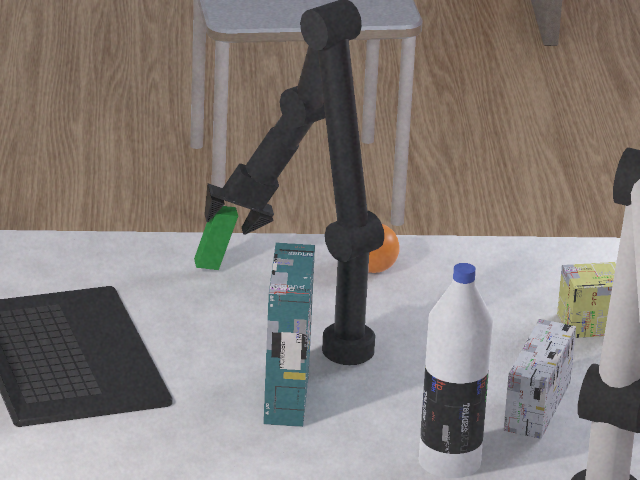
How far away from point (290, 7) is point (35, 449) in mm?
1979

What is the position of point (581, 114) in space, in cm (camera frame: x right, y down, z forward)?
(59.3, -28.5, 644.3)

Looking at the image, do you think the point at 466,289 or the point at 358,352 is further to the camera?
the point at 358,352

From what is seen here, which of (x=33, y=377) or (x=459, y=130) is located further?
(x=459, y=130)

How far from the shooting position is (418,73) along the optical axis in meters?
6.596

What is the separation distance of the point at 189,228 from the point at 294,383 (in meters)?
1.896

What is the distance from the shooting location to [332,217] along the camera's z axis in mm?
5959

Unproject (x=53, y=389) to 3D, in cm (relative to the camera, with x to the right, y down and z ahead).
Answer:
(-38.4, 21.5, 409.2)

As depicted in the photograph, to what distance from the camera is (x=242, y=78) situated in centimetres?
653.2

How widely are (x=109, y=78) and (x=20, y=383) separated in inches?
97.11

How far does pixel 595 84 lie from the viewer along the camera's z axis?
6585mm

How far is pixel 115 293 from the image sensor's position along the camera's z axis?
4.344 meters

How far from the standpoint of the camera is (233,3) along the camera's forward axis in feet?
18.945

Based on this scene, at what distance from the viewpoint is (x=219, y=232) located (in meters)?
4.378

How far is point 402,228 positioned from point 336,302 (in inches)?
68.80

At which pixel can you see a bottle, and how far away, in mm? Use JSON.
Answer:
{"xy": [456, 379], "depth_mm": 3880}

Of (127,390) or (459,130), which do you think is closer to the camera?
(127,390)

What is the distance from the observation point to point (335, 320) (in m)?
4.208
